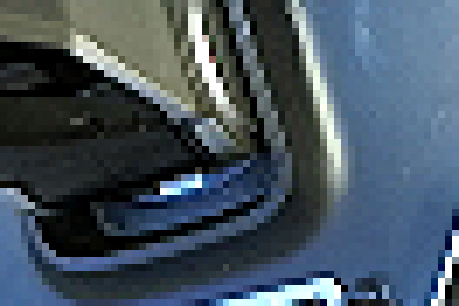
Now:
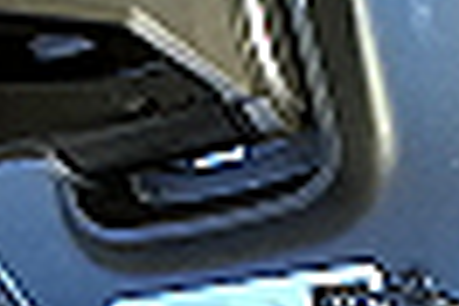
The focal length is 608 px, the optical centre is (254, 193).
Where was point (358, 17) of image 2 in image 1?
[302, 42]
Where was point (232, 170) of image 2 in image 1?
[193, 199]
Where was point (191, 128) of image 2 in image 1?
[143, 152]
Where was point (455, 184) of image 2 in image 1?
[405, 195]
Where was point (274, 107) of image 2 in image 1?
[225, 129]
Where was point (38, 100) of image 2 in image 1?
out of view
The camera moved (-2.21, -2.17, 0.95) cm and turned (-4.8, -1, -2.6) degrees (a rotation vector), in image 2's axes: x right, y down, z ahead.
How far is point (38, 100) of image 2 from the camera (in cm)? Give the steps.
In image 1: out of view, so can't triangulate
Estimated depth ≈ 22.8 cm
